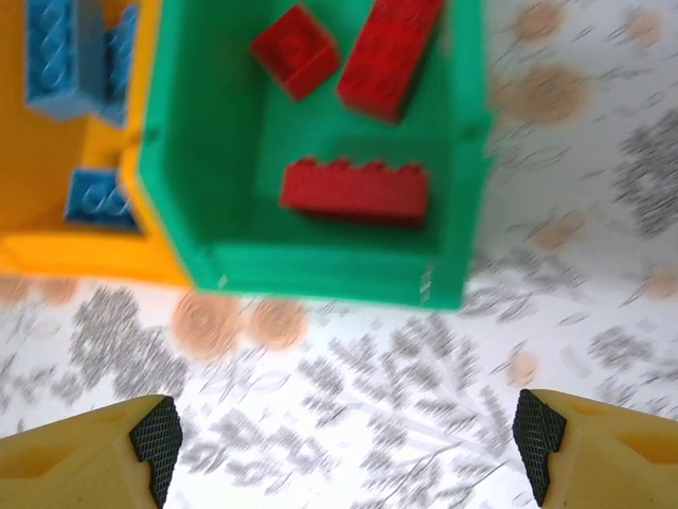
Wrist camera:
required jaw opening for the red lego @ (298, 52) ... 0.03 m
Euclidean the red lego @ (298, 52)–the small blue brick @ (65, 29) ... 0.12 m
